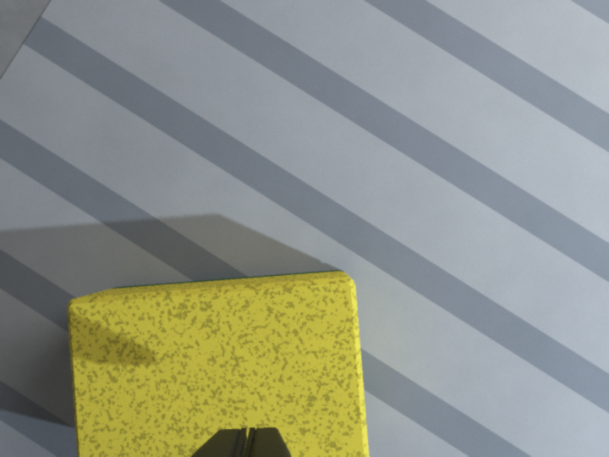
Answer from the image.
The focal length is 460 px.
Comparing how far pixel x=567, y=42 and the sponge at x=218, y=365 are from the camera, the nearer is the sponge at x=218, y=365.
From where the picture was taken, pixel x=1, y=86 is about 213 millimetres away.
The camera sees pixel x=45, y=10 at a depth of 213 millimetres.
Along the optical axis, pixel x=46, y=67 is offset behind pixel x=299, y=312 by 43 millimetres.
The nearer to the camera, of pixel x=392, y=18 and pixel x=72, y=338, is pixel x=72, y=338.
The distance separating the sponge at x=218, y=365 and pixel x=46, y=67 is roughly 159 millimetres.
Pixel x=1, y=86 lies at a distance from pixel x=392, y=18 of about 185 millimetres.
